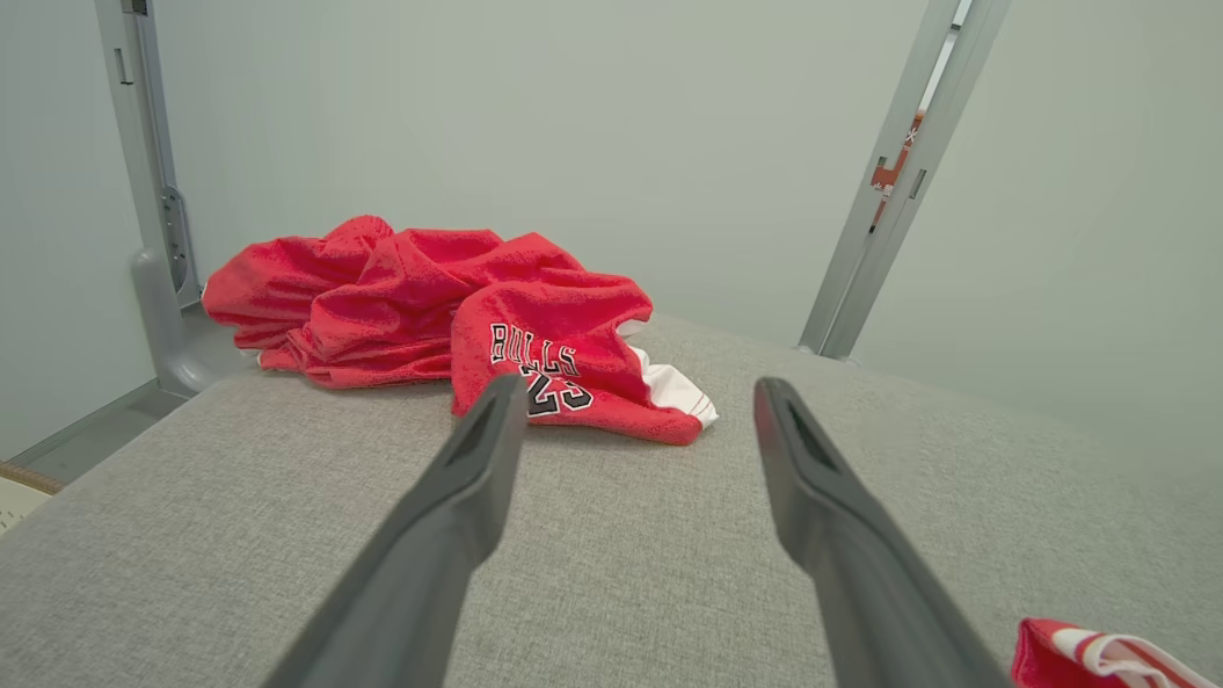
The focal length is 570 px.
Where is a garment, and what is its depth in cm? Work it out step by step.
Position in the image: (372, 305)
Endpoints: (207, 283), (625, 341)
Apparent size = √((625 − 207)² + (341 − 283)²) = 422 px
Real size ≈ 25.2 cm
Distance = focal length × real size / apparent size = 570 × 25.2 / 422 = 34.0 cm
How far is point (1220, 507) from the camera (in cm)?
38.9
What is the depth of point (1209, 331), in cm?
68.2
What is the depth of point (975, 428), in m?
0.42
